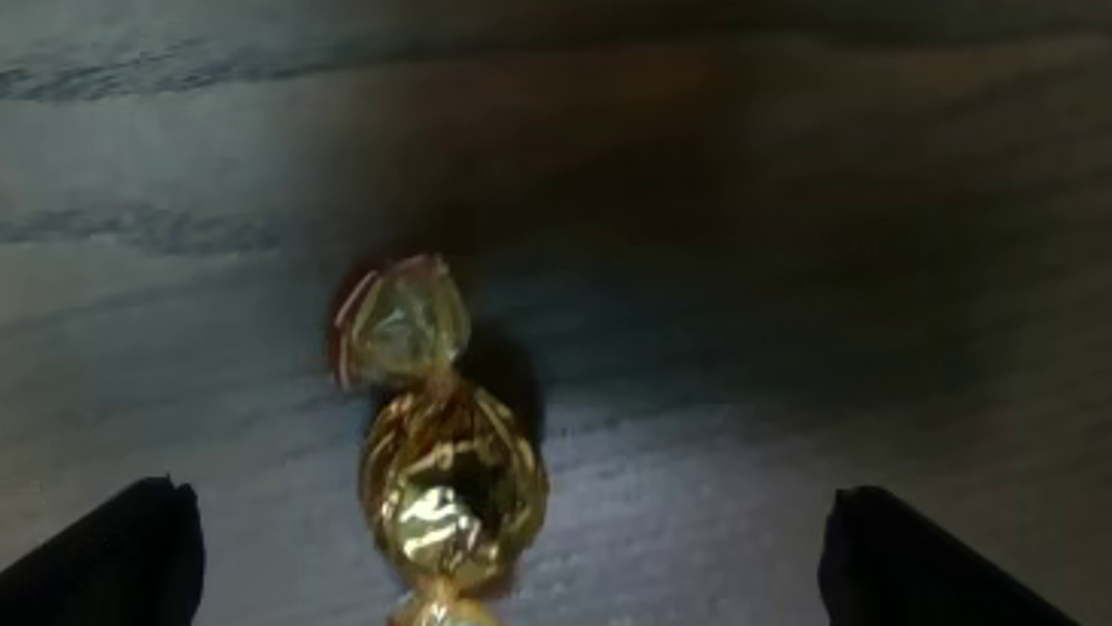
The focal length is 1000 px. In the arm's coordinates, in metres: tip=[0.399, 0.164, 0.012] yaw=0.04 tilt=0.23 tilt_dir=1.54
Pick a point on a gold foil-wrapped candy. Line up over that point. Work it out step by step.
Gold foil-wrapped candy: at (442, 502)
Going straight down, the gripper lands at: (525, 395)
Gap right in the picture ≈ -0.009 m
Gap up in the picture ≈ -0.010 m
Picture right, in the arm's axes = (cos(yaw), sin(yaw)) = (cos(0.04), sin(0.04)) = (0.999, 0.040)
Picture up, in the arm's axes = (-sin(yaw), cos(yaw)) = (-0.040, 0.999)
Move = gap right × picture right + gap up × picture up = -0.009 × (0.999, 0.040) + (-0.010) × (-0.040, 0.999) = (-0.009, -0.010) m
Goal = tip + move = (0.399, 0.164) + (-0.009, -0.010) = (0.390, 0.154) m
Distance to move = √((-0.009)² + (-0.010)²) = 0.013 m
Lined up to begin with (within 0.02 m)? 0.013 < 0.02, so yes
